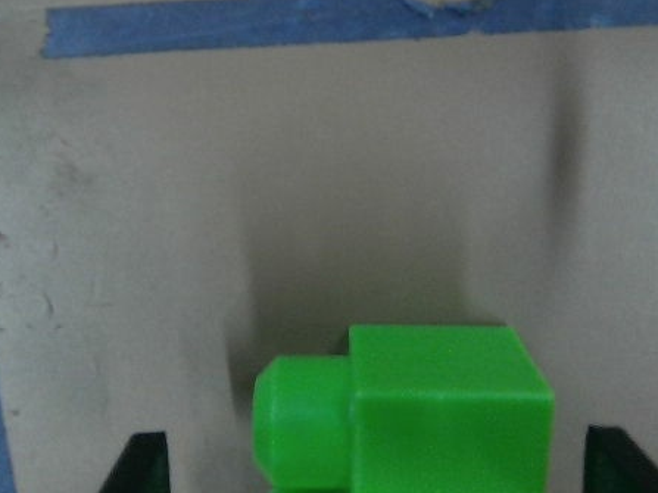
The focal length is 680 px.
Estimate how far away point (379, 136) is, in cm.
14.8
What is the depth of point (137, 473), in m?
0.127
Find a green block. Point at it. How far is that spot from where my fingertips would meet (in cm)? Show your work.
Where the fingertips would meet: pixel (372, 445), depth ≈ 16.0 cm
Green block: pixel (402, 445), depth ≈ 12.7 cm
Forward = object depth − fingertip depth = 12.7 − 16.0 = -3.3 cm
Right of the fingertips ≈ 0.3 cm
Down from the fingertips ≈ -1.2 cm
Straight-line distance = √(forward² + right² + down²) = √((-3.3)² + 0.3² + (-1.2)²) = 3.5 cm
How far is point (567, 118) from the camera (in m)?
0.146
